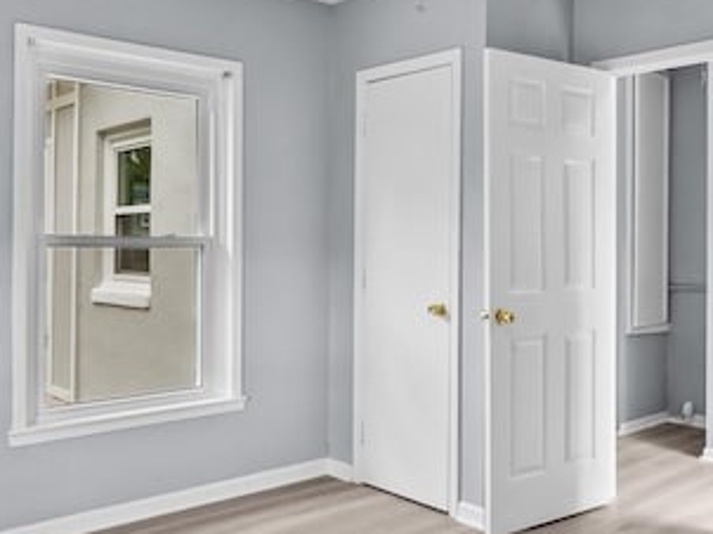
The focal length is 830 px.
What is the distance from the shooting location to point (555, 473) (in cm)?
387

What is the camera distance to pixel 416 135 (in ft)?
13.5

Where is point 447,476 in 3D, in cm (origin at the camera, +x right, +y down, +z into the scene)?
(44, 100, 398)

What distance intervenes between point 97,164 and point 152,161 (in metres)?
0.26

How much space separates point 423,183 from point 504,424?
1.23 metres

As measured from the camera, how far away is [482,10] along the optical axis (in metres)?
3.80

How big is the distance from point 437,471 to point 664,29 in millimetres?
2371

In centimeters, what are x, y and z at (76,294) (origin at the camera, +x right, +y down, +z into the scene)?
(-138, 13, 425)

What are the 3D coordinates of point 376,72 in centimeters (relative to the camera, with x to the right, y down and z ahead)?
(11, -102, 433)

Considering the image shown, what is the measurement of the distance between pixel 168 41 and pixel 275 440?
2.11 meters

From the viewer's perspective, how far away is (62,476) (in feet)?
12.4

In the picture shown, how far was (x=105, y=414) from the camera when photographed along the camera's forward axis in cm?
390

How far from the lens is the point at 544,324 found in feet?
12.6

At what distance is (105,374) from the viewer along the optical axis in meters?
4.45

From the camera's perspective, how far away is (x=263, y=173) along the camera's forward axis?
4426 millimetres

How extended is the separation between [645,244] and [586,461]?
224 centimetres

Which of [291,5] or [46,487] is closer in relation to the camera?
[46,487]

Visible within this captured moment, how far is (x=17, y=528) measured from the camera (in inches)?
143

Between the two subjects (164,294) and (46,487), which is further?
(164,294)

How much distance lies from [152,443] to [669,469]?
9.38 feet
